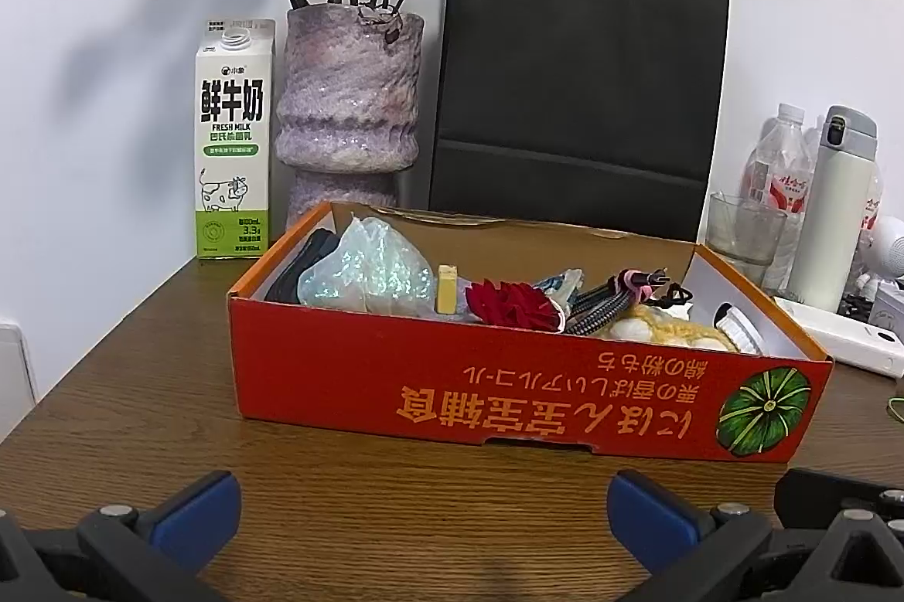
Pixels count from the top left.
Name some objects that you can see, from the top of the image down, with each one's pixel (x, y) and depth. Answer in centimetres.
- milk carton: [234, 60]; 46.3 cm
- purple ceramic vase: [347, 105]; 45.4 cm
- clear plastic bottle: [778, 174]; 53.9 cm
- white thermos bottle: [835, 208]; 45.9 cm
- clear drinking glass: [747, 233]; 50.3 cm
- iridescent plastic bag: [373, 268]; 27.2 cm
- dark red scrunchie: [520, 305]; 28.6 cm
- red cardboard box: [415, 378]; 27.9 cm

